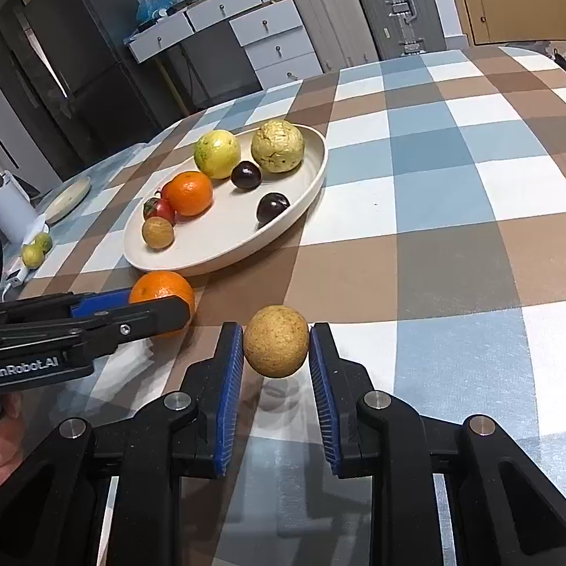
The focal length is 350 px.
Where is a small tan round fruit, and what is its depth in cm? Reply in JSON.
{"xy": [277, 349], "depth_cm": 11.6}
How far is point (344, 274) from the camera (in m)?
0.200
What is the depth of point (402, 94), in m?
0.349
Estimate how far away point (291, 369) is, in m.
0.119
